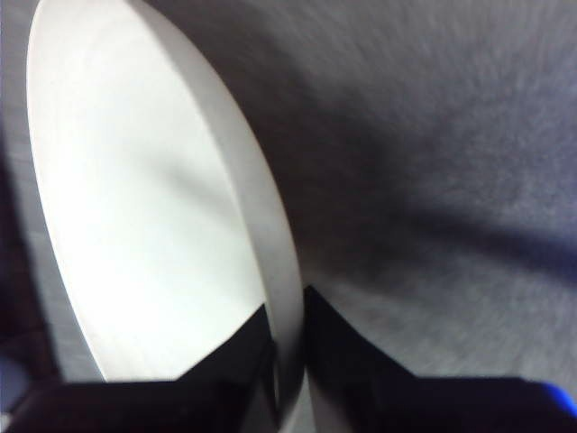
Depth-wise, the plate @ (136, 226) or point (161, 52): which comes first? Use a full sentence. Between the plate @ (136, 226) and point (161, 52), the one that comes first in depth is point (161, 52).
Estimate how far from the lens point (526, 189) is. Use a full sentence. The image puts point (526, 189) at a depth of 0.125 m.
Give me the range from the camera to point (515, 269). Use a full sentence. From the viewpoint of this photo, point (515, 269) is 0.134 m away.
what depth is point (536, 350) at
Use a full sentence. The range from the camera to point (536, 350) is 0.138 m.
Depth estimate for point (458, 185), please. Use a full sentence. In camera coordinates, point (458, 185) has a depth of 0.135 m.
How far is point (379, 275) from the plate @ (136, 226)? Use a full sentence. From point (379, 275) to the plate @ (136, 226) it is 0.119 m.
